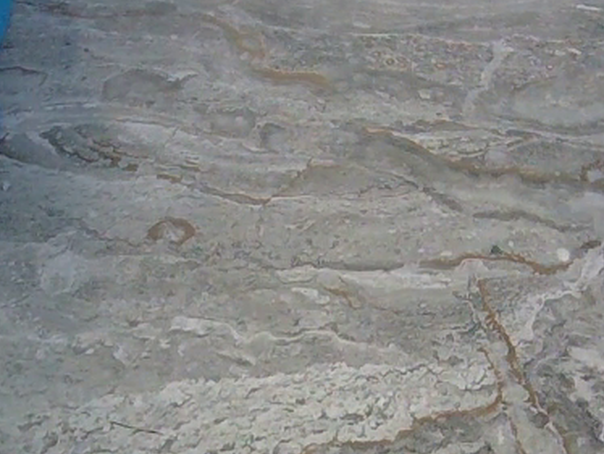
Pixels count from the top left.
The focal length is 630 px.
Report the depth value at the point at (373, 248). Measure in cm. 20.0
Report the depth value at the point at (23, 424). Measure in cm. 15.4
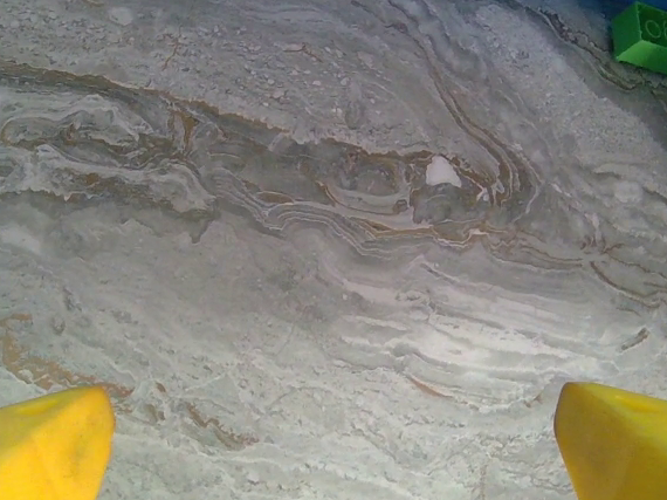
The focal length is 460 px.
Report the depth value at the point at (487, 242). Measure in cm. 25.0
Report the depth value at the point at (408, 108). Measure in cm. 25.4
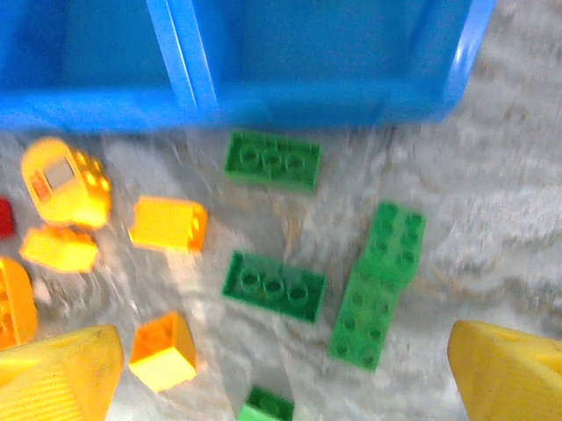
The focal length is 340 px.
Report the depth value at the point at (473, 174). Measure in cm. 24.0
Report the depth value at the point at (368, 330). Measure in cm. 21.0
